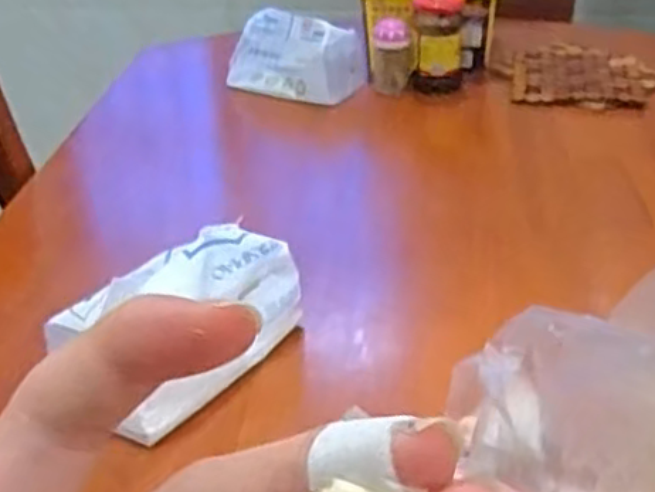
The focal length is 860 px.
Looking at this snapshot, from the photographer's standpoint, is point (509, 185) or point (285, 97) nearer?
point (509, 185)

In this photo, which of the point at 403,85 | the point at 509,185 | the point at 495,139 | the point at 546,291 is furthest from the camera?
the point at 403,85

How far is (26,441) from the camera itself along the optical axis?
13.0 cm

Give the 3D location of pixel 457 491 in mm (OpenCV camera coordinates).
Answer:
(16, 29, 103)

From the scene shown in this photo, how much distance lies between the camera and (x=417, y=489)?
0.102m

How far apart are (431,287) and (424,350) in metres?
0.080

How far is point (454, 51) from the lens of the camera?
1049 millimetres

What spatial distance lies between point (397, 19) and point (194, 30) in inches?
48.46

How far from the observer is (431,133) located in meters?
1.001

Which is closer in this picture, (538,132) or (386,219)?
(386,219)

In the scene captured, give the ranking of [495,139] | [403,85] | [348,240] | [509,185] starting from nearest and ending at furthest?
[348,240]
[509,185]
[495,139]
[403,85]

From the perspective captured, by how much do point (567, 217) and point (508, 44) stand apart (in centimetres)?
47.4

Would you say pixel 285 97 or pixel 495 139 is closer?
pixel 495 139

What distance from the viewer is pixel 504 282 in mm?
707

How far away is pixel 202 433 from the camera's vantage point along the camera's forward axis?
58.6 cm

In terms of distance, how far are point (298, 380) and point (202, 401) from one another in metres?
0.077

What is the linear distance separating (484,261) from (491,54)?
19.44 inches

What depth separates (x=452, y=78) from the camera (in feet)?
3.524

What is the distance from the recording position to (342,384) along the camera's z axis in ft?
2.055

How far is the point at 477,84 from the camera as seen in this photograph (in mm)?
1097

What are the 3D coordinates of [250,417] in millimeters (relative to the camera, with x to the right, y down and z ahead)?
(-52, 118, 605)

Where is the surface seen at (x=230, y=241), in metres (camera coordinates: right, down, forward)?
(-0.068, -0.003, 0.619)

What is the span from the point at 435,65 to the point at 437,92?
0.046 meters
